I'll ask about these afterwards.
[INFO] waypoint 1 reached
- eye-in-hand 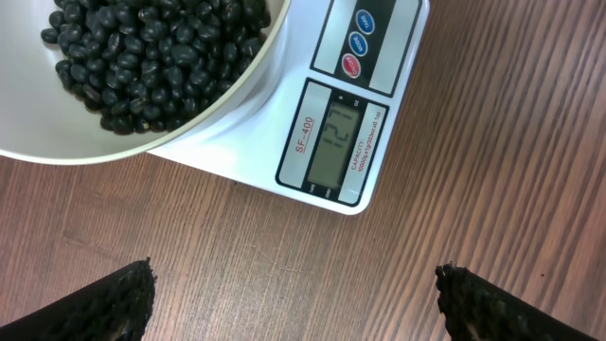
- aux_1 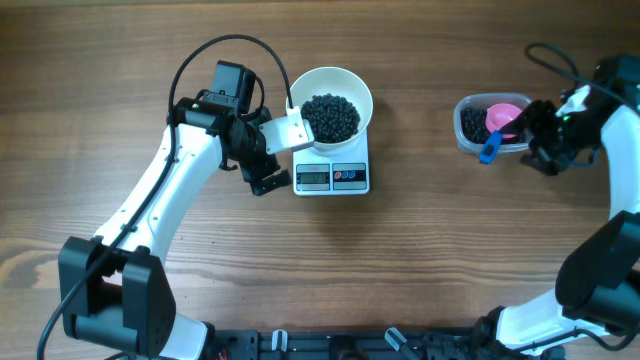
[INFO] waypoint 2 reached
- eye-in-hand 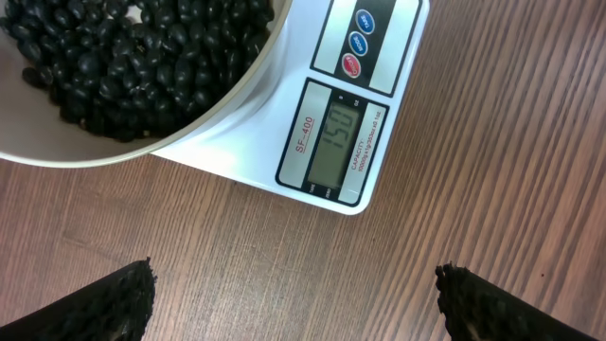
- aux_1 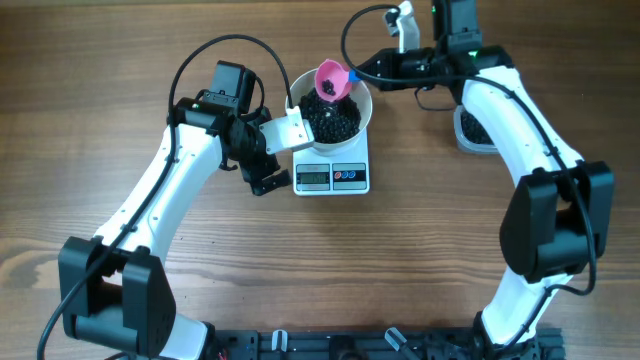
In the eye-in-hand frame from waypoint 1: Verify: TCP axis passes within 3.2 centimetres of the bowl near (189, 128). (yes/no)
no

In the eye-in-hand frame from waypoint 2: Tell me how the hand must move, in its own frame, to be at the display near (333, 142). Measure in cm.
Shift 1.9 centimetres right, 0.4 centimetres up and 10.8 centimetres forward.

